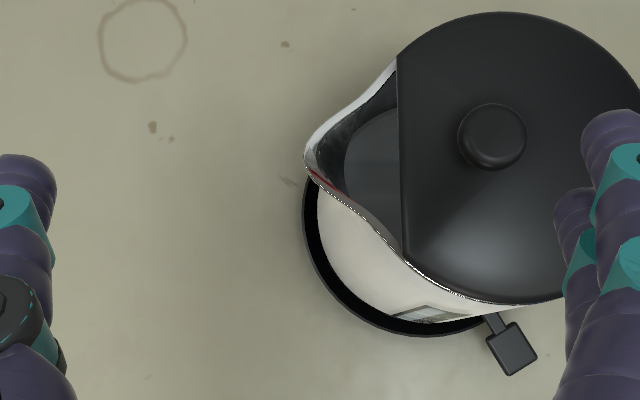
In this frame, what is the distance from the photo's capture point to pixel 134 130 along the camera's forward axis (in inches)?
17.25

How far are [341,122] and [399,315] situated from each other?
0.17m

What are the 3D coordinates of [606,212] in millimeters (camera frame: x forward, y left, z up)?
(86, -46, -2)

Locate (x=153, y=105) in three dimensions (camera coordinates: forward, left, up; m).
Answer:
(0.441, 0.137, 0.078)

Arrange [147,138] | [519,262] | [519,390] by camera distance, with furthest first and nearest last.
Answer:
1. [147,138]
2. [519,390]
3. [519,262]

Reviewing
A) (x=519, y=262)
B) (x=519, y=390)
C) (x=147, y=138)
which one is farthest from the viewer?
(x=147, y=138)

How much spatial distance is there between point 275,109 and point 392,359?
8.58 inches

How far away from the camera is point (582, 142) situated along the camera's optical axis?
0.11 meters

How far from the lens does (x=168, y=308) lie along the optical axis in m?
0.42

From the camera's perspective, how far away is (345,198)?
21.3 centimetres

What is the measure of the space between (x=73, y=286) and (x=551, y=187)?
362 millimetres

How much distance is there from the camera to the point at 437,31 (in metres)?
0.22

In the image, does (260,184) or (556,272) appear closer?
(556,272)

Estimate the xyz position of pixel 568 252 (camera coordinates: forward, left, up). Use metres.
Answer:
(0.111, -0.051, -0.011)

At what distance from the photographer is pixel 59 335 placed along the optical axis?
1.358ft

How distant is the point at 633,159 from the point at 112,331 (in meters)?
0.40

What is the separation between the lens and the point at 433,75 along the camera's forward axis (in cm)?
21.0

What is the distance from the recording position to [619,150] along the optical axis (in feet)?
0.31

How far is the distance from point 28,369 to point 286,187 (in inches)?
14.22

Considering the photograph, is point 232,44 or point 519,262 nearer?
point 519,262

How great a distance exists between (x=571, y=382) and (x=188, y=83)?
42.4cm

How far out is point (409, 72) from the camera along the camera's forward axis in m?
0.21

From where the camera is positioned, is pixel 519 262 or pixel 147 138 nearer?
pixel 519 262
